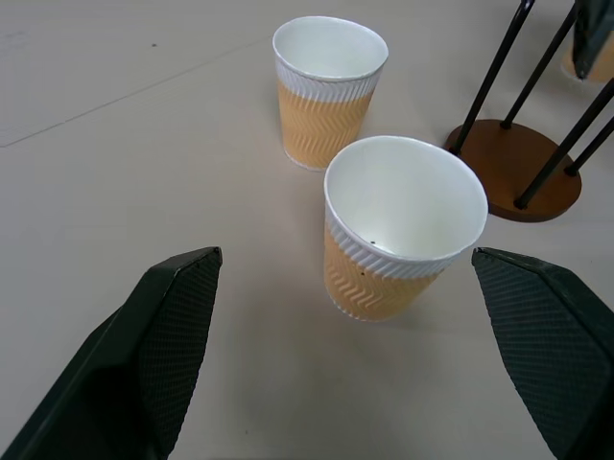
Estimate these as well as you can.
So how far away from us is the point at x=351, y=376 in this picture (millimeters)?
203
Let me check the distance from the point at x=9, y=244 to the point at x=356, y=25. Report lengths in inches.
11
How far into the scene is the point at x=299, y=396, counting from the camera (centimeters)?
19
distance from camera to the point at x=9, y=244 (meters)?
0.24
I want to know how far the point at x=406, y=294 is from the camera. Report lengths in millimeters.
177
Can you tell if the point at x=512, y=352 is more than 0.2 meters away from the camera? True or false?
false
